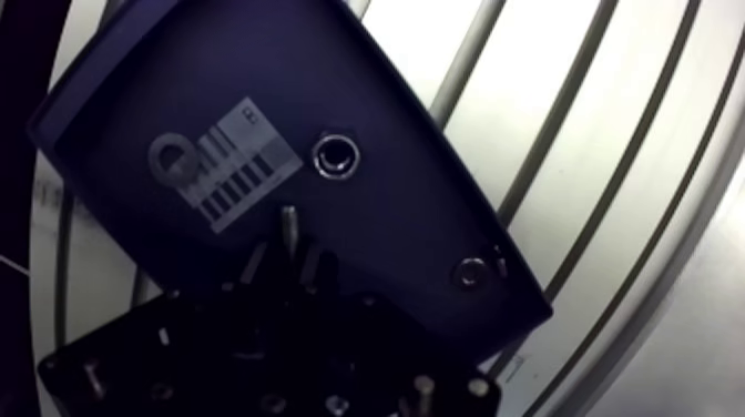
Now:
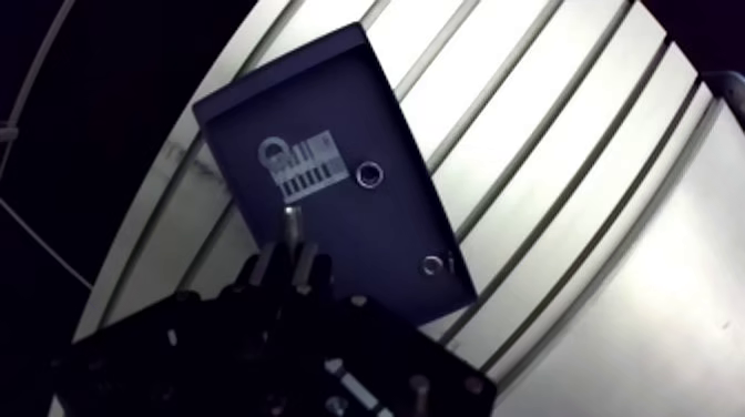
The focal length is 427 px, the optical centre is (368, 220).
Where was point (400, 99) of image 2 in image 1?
[360, 17]
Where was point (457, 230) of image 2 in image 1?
[500, 206]
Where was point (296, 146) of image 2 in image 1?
[205, 139]
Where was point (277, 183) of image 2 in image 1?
[193, 204]
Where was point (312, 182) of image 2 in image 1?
[246, 189]
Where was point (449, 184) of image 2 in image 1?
[471, 143]
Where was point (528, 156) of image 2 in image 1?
[587, 71]
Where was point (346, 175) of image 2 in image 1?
[299, 164]
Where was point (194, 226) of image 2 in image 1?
[109, 290]
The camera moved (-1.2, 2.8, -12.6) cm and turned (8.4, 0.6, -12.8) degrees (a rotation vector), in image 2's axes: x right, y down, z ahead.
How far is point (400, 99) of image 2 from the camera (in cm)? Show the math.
Same point in image 1: (360, 17)
Lens distortion: too large to triangulate
Depth by eye: about 29.6 cm
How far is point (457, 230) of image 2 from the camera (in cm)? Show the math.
Same point in image 1: (500, 206)
Lens distortion: small
With the camera's turn undone = (500, 206) rotated by (-8.4, -0.6, 12.8) degrees = (489, 298)
Shift in y = 298 - 230 = 68 px
Pixels from centre = 298 - 220 = 78 px
Depth = (focal length * move down - pixels from centre * move ahead) / shift = (427 * 2.8 - 78 * (-12.6)) / 68 = (1195.6 - (-982.8)) / 68 = 2178.4 / 68 = 32.0 cm
